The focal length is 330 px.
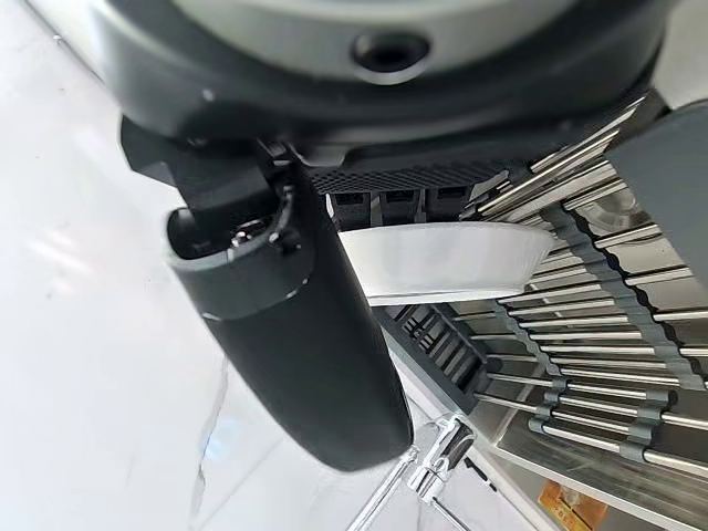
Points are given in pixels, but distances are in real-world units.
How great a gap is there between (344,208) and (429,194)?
38 millimetres

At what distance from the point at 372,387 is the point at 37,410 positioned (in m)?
0.50

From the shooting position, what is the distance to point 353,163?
0.206 feet

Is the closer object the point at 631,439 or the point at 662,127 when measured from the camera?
the point at 662,127

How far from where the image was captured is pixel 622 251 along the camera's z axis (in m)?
0.20

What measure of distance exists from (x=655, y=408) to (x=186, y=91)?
301mm

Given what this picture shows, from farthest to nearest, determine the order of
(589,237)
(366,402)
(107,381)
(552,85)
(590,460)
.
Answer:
(107,381), (590,460), (589,237), (366,402), (552,85)

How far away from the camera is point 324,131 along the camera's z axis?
2.03 inches

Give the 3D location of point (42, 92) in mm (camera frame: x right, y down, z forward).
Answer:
(-406, -243, 435)

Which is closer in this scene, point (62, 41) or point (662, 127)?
point (662, 127)

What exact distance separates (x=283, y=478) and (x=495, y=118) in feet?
1.66

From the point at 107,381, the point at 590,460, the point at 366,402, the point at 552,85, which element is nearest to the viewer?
the point at 552,85

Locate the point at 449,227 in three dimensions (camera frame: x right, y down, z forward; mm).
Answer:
(46, -23, 154)

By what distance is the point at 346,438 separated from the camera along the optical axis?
7.5 cm

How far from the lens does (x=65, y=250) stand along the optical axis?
0.42 meters

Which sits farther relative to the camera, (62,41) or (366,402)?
(62,41)

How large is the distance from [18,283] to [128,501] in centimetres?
29.2

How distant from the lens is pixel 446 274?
16.6 centimetres

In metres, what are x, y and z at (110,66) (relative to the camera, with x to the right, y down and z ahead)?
(-0.032, -0.028, 0.045)

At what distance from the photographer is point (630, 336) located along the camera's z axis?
224 millimetres

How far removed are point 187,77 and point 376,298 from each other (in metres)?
0.15

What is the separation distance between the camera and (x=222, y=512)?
421mm

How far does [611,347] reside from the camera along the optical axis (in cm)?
24.3
